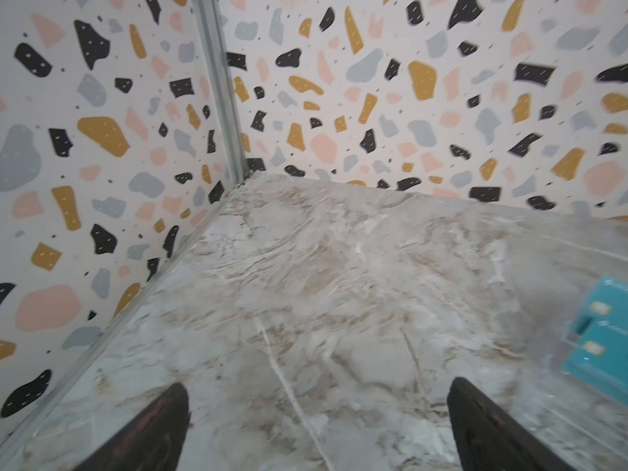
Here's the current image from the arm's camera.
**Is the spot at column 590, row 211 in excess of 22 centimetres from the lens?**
yep

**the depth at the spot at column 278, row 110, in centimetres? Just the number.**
54

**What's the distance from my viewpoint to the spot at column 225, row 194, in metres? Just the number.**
0.62

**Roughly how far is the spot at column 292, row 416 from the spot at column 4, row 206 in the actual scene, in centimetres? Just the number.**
34

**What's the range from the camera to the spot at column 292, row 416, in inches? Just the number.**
10

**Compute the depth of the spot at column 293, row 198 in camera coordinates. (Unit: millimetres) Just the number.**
521

